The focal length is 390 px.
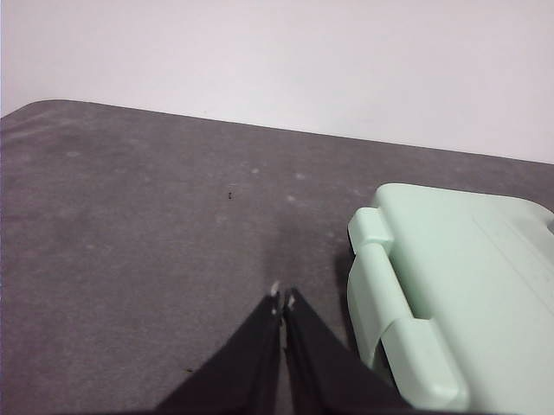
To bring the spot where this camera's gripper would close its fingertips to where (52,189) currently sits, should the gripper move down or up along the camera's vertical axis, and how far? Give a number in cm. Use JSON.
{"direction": "up", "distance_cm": 4.9}

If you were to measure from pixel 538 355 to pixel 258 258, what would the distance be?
235 mm

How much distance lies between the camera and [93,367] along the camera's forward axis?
0.25 meters

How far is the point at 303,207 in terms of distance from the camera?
47.5 centimetres

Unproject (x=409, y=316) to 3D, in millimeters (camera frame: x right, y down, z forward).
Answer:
(73, 63, 227)

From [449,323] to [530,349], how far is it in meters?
0.04

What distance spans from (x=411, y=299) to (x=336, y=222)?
213 mm

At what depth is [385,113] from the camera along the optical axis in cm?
71.2

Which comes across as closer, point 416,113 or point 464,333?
point 464,333

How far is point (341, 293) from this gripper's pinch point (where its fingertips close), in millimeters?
236

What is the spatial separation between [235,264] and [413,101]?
49.8cm

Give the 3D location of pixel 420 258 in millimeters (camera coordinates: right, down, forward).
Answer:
(91, 34, 262)

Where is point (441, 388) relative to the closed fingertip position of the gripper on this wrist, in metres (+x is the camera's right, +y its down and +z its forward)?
(0.071, 0.053, 0.058)

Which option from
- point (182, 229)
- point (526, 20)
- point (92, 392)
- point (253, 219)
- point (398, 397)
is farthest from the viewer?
point (526, 20)

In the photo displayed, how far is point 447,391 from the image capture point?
0.18 m

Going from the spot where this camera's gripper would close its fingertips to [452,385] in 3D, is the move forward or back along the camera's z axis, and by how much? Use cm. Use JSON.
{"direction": "forward", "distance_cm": 6.0}

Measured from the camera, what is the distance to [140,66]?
2.142 ft

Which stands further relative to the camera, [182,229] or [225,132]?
[225,132]

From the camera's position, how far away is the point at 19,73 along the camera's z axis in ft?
2.13

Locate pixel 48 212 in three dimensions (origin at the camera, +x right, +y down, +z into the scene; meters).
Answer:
(-0.231, 0.004, 0.388)

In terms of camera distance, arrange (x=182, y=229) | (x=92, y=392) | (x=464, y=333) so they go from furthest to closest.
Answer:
(x=182, y=229) → (x=92, y=392) → (x=464, y=333)

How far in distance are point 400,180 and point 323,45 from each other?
10.09 inches

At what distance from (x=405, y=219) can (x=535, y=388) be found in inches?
5.77

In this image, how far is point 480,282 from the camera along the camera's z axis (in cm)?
24.4

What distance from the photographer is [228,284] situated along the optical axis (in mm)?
337

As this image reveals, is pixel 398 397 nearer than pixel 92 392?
Yes

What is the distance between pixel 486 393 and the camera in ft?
0.57
